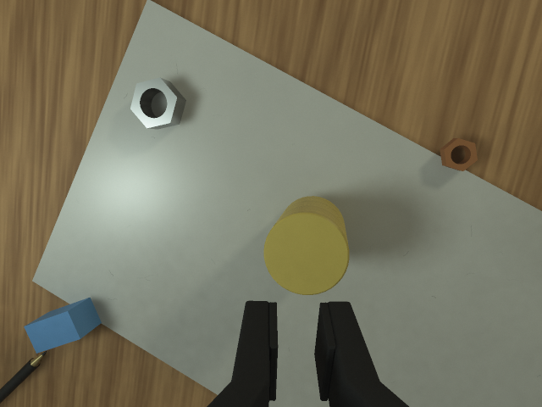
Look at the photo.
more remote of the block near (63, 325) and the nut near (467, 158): the block
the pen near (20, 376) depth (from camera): 33.0 cm
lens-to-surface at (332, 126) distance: 26.0 cm
